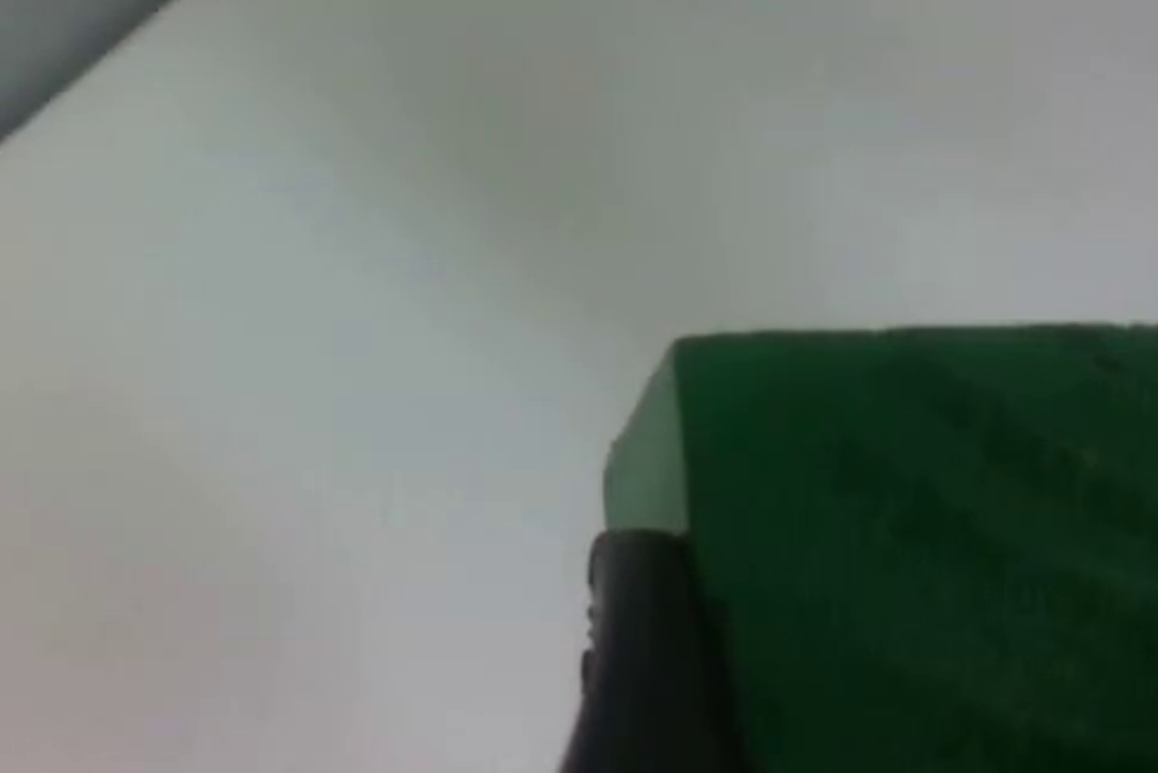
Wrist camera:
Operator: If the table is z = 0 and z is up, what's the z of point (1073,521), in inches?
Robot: 9.0 in
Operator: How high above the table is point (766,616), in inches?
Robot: 8.9 in
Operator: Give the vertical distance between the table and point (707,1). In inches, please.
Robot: 0.0 in
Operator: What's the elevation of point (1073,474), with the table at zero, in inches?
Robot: 9.0 in
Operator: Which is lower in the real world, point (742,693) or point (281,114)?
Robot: Point (281,114)
